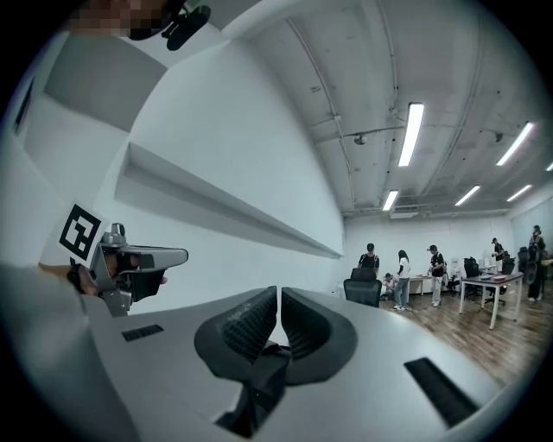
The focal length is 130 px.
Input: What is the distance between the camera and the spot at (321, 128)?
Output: Maybe 171.7 centimetres.
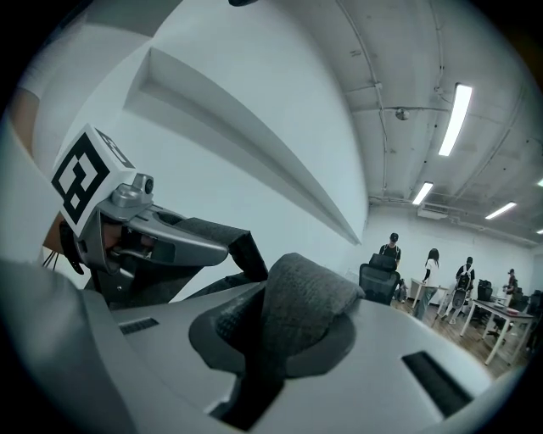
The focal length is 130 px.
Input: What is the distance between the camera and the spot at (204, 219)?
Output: Maybe 50.0 centimetres.
